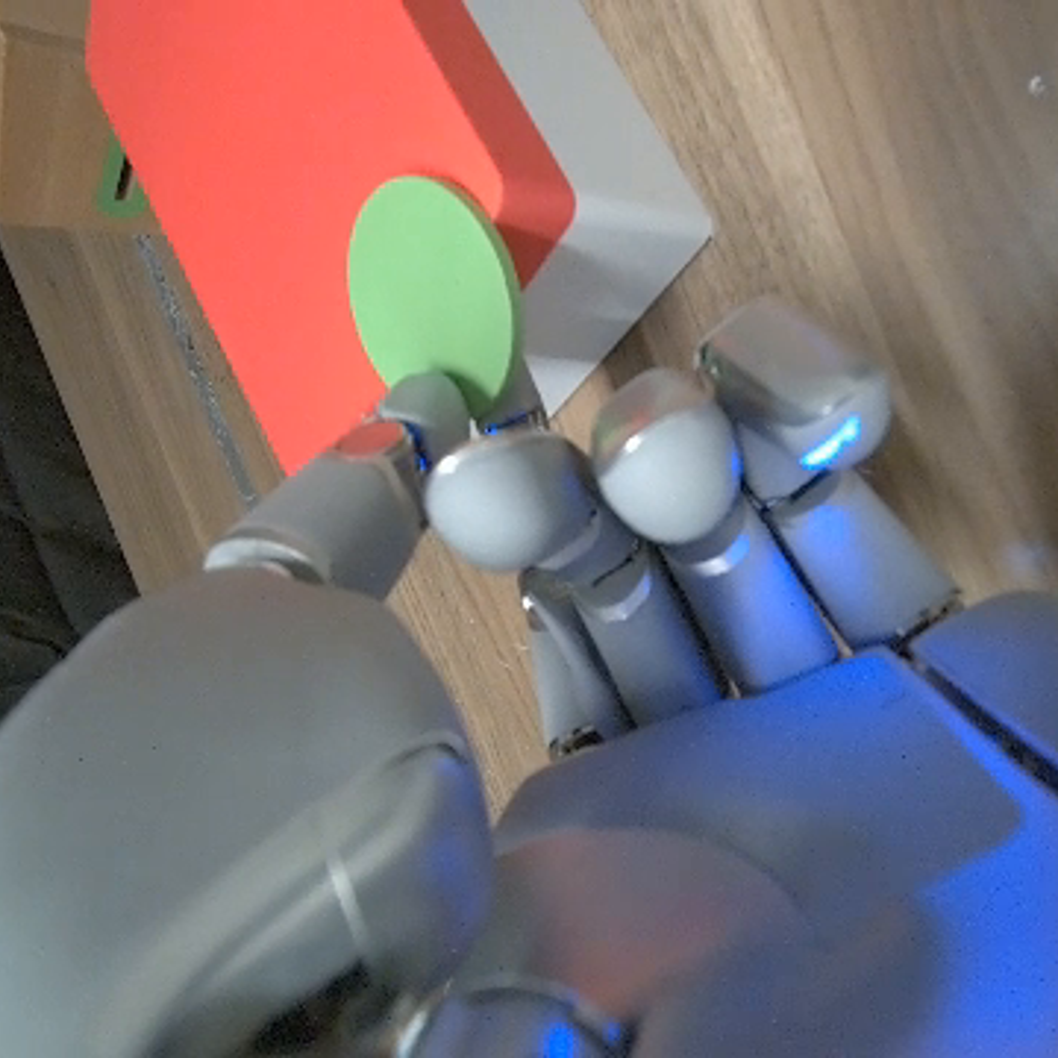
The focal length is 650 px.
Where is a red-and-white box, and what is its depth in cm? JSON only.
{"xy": [292, 177], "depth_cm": 16.5}
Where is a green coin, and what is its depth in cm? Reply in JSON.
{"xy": [430, 280], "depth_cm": 12.3}
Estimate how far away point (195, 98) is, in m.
0.18
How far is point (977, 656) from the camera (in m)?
0.08
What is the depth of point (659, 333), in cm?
19.7
